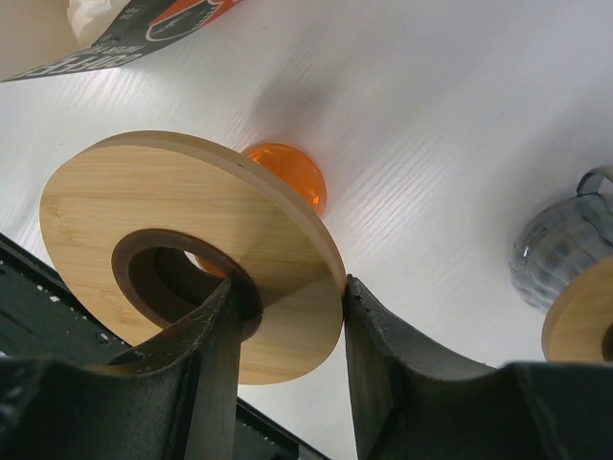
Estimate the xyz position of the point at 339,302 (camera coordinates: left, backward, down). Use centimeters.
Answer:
(-1.1, -12.7, 2.3)

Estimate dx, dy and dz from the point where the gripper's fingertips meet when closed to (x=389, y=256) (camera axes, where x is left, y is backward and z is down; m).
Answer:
(-0.078, -0.187, 0.000)

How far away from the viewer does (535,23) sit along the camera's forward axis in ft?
0.833

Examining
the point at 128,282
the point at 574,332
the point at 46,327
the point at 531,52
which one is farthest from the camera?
the point at 46,327

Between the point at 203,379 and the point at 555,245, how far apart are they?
28.7cm

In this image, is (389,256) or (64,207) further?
(389,256)

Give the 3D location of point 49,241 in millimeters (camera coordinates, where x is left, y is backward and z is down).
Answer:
(100, -144, 3)

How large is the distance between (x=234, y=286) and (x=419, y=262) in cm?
24.1

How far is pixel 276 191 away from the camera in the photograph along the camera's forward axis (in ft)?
0.371

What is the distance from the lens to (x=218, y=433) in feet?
0.266

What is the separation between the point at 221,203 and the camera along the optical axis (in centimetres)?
11.2

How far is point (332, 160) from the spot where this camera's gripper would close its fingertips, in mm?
179

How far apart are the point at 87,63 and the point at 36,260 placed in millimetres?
245

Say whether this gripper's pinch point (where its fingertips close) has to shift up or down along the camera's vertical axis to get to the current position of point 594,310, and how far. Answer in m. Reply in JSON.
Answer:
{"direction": "down", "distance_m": 0.026}

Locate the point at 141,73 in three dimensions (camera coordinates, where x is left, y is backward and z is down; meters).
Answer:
(0.131, -0.295, -0.127)

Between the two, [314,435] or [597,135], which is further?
[314,435]

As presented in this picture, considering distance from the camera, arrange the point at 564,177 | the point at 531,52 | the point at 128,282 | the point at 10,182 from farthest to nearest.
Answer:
1. the point at 10,182
2. the point at 564,177
3. the point at 531,52
4. the point at 128,282

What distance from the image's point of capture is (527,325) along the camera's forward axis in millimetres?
349

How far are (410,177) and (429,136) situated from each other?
0.035 meters

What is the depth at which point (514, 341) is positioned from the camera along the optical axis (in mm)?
357

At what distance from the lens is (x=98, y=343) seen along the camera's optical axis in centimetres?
41.2

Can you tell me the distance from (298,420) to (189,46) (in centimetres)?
39.5

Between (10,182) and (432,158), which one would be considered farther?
(10,182)

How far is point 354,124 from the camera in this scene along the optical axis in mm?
294

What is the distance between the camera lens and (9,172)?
1.124 ft

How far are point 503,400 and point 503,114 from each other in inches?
11.57

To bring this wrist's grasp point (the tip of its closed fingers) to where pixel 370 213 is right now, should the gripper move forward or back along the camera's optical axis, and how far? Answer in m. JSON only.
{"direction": "forward", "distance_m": 0.172}
